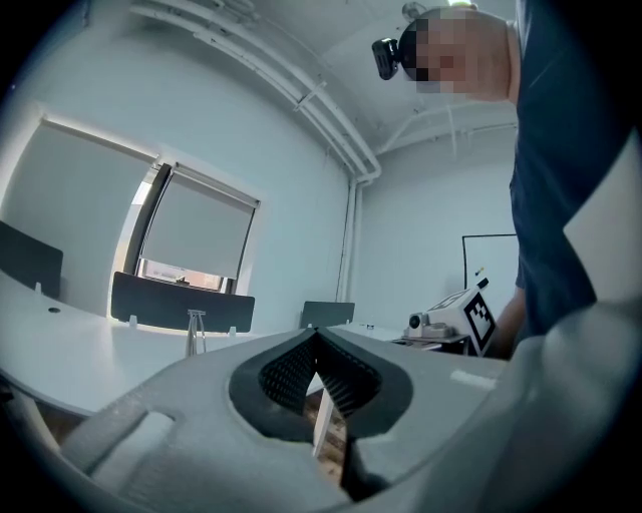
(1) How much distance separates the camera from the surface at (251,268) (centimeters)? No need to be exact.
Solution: 101 cm
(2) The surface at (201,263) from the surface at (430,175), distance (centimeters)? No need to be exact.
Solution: 268 cm
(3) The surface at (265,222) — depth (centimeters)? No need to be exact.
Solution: 111 cm
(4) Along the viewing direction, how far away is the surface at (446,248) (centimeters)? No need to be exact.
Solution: 135 cm
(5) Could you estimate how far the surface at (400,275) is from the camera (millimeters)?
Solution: 1600 mm
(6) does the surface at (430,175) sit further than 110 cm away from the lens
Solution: yes
